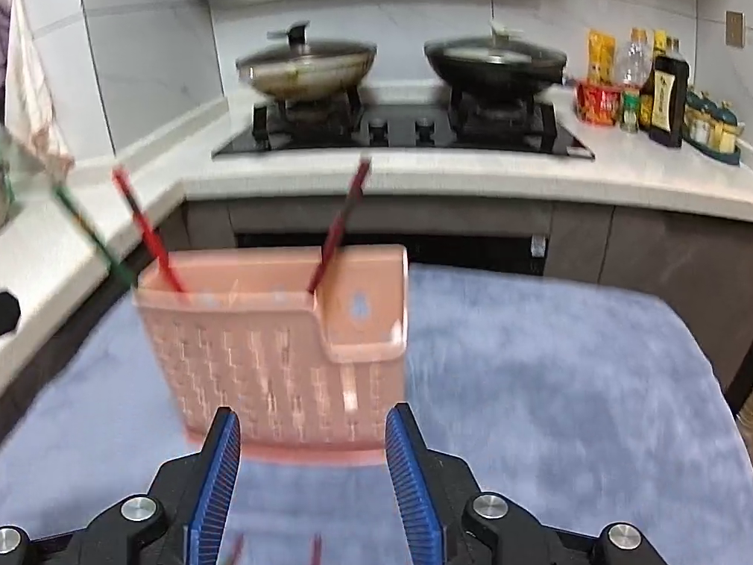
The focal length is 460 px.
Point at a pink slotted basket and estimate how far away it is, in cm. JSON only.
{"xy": [311, 372], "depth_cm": 29.8}
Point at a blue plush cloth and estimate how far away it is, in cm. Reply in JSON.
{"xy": [580, 402], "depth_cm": 34.0}
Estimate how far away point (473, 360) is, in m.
0.409
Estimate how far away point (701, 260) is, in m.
0.671
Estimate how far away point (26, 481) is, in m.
0.342
